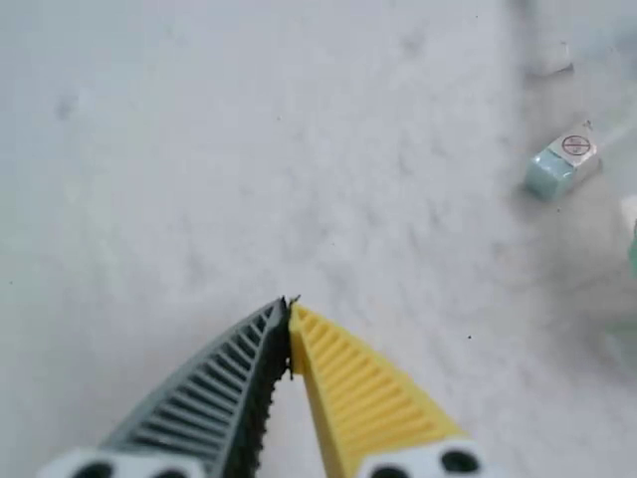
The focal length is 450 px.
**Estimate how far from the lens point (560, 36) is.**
239 mm

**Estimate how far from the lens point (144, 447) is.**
84 mm

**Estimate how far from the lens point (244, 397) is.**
96 mm

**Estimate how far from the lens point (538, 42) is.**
241 mm

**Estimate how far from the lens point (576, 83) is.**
224 mm

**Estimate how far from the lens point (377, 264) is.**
206 mm

